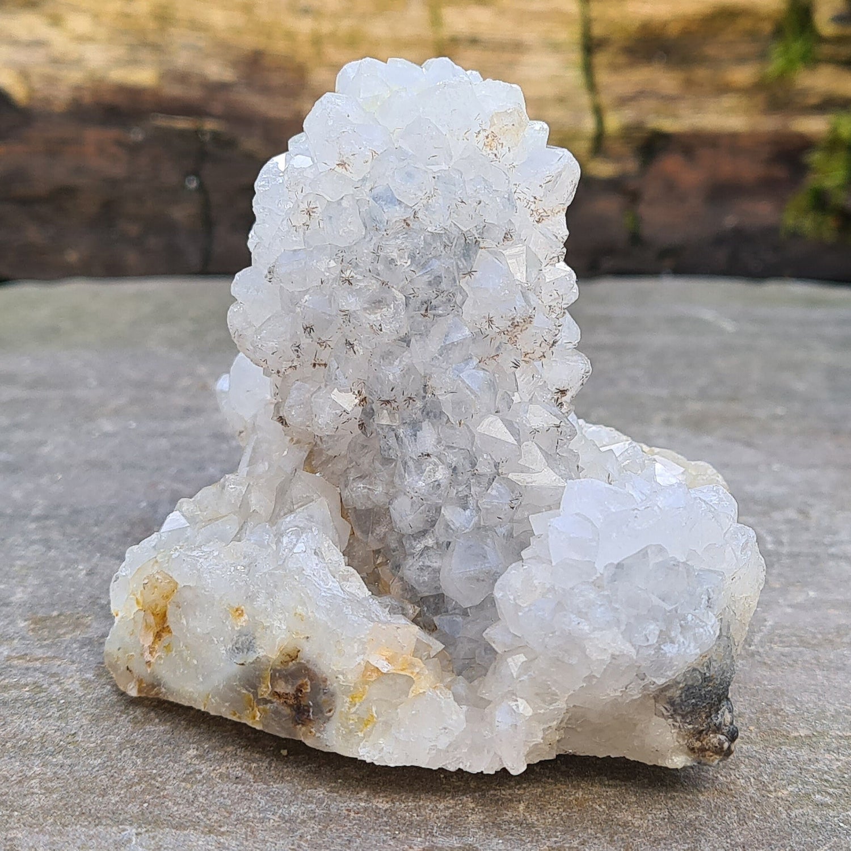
The width across the white quartz crystal works out to eight centimetres.
Seen from the camera, the white quartz crystal lies at a depth of eighteen centimetres.
